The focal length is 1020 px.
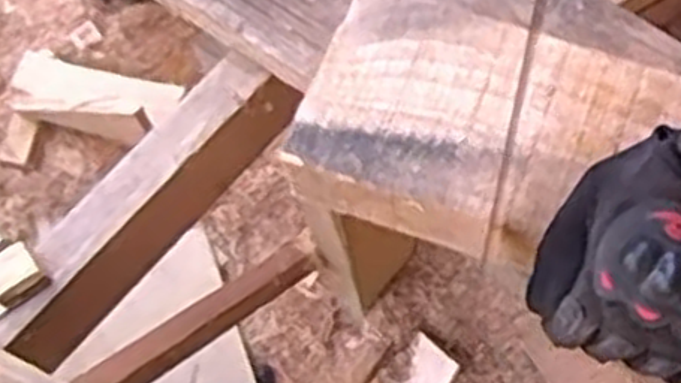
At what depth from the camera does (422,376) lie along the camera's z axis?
1.221 metres

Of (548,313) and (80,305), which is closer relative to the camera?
(548,313)

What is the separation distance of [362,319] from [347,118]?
0.696 meters

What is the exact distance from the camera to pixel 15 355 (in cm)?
63.2

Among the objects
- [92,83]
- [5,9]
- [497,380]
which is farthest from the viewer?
[5,9]

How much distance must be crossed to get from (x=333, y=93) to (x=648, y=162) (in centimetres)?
17.5

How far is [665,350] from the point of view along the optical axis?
495 mm

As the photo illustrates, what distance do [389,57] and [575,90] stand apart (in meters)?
0.103

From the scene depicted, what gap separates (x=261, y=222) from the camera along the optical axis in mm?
1311

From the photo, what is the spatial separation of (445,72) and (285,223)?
76.6 cm

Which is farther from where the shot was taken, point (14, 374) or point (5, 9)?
point (5, 9)

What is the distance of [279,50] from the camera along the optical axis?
647 millimetres

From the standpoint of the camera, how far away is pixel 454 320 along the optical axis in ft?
4.059

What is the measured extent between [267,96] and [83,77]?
75.9 cm

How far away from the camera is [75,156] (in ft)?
4.557

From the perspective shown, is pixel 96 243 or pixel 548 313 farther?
pixel 96 243

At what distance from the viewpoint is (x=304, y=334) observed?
4.305 ft

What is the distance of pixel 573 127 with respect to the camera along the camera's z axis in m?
0.543

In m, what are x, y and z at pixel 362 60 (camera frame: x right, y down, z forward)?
(0.013, -0.072, 0.568)

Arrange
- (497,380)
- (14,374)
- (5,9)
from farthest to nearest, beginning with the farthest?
1. (5,9)
2. (497,380)
3. (14,374)

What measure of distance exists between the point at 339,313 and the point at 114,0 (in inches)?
21.09

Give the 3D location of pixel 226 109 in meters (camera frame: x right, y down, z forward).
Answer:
(-0.071, -0.052, 0.669)

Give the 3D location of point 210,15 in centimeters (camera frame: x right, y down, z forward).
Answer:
(-8.1, -11.1, 67.0)
